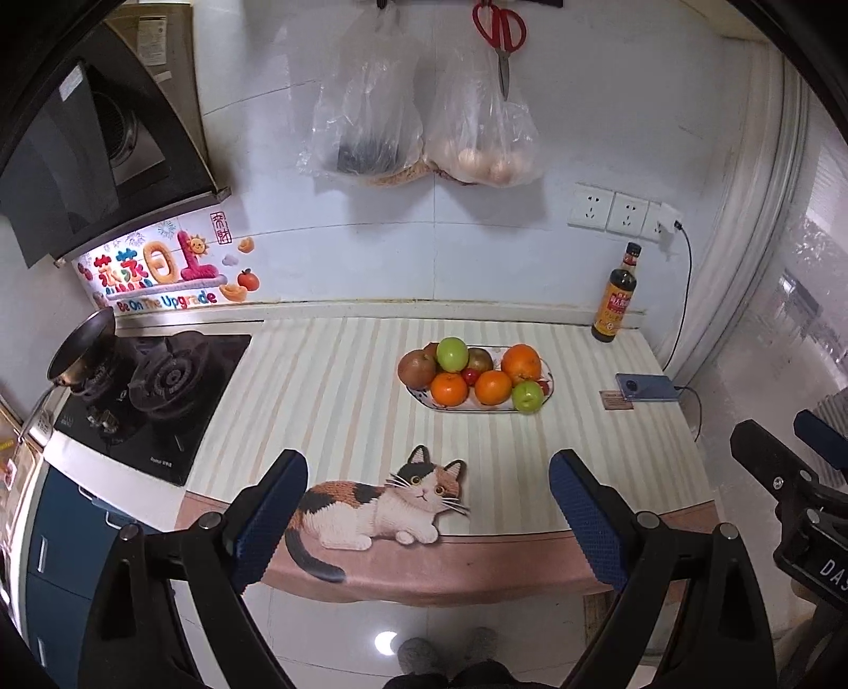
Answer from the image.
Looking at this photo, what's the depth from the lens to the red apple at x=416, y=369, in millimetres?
Approximately 542 millimetres.

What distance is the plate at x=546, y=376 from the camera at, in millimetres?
Approximately 598 millimetres.

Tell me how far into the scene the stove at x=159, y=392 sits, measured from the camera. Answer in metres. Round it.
Approximately 0.55 metres.

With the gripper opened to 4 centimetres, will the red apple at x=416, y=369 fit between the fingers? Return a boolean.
False

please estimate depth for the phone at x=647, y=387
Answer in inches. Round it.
Approximately 23 inches.

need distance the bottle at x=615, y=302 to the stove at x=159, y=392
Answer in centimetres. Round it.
Approximately 104 centimetres.

